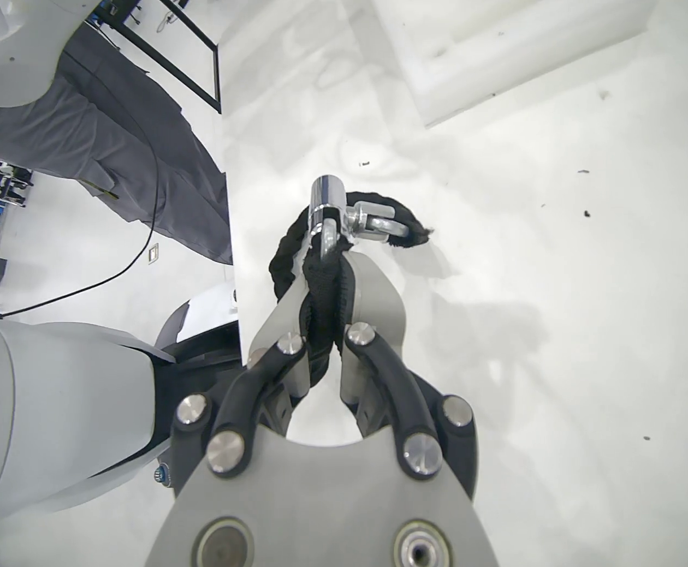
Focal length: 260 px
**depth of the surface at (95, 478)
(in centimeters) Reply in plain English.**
Its depth is about 29cm.

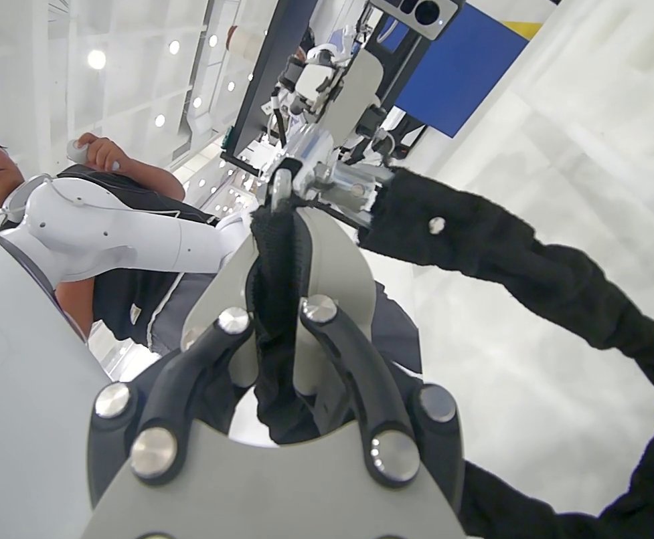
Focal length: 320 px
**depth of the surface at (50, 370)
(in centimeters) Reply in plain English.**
Its depth is about 27cm.

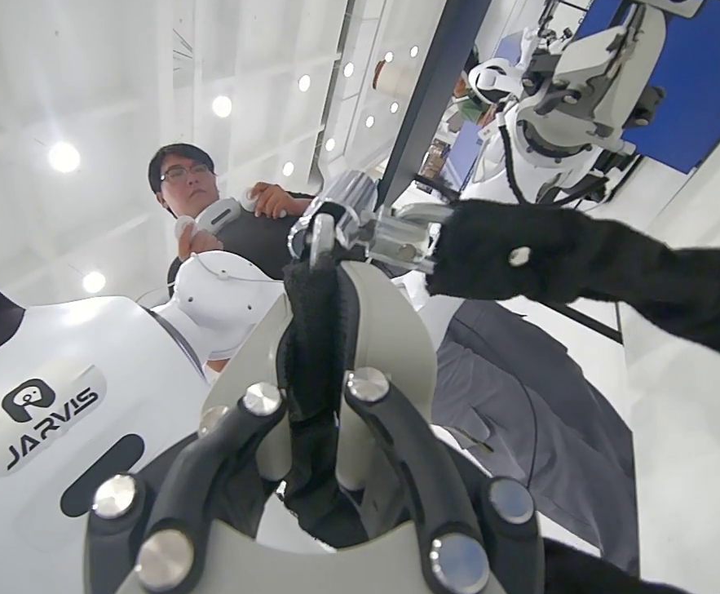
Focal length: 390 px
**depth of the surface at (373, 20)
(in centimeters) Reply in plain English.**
Its depth is about 554cm.

